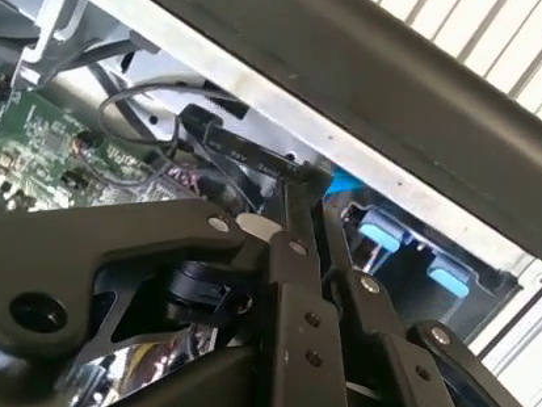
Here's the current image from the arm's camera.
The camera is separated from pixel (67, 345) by 2.7 in.
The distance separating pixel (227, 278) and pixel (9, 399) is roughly 1.9 in.
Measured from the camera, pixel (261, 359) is 3.4 in away.
